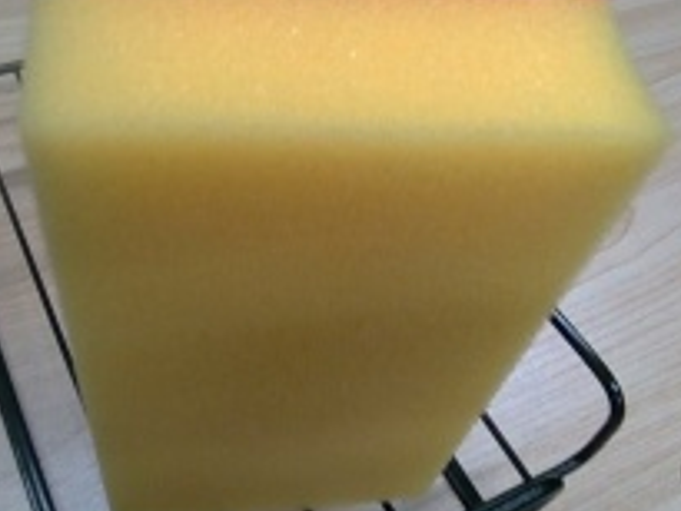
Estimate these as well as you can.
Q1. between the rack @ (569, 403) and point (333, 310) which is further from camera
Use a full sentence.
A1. Comparing how far the rack @ (569, 403) and point (333, 310) are from the camera, the farther is the rack @ (569, 403).

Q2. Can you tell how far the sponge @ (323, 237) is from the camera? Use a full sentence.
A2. The camera sees the sponge @ (323, 237) at a depth of 3.3 inches.

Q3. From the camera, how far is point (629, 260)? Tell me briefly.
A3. From the lens, point (629, 260) is about 10.6 inches away.

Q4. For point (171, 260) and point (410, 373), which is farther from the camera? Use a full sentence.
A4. Of the two, point (171, 260) and point (410, 373), the farther is point (410, 373).

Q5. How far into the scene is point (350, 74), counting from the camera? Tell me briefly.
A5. The distance from the camera to point (350, 74) is 3.1 inches.

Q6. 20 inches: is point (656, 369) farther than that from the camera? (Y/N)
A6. N

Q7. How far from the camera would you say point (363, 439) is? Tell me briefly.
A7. The range from the camera to point (363, 439) is 5.1 inches.

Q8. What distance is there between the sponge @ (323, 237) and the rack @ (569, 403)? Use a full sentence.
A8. The vector from the sponge @ (323, 237) to the rack @ (569, 403) has a length of 6.6 inches.

